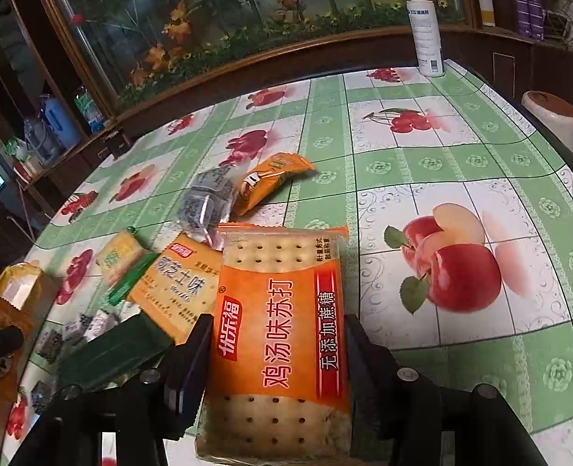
What is the depth value of the point at (248, 390)? Report lengths in meters. Round it.
=> 0.09 metres
Report the depth value at the point at (358, 39). Report lengths in meters. Round it.
=> 0.91 metres
Estimate how far from the lens the point at (290, 357) is. Report lengths in meters. Round it.
=> 0.10 metres
Order the point at (475, 118) and the point at (77, 117) by distance to the camera: which is closest?
=> the point at (475, 118)
What's the range from the camera to the point at (290, 322)? Report lengths in meters. Round it.
=> 0.11 metres
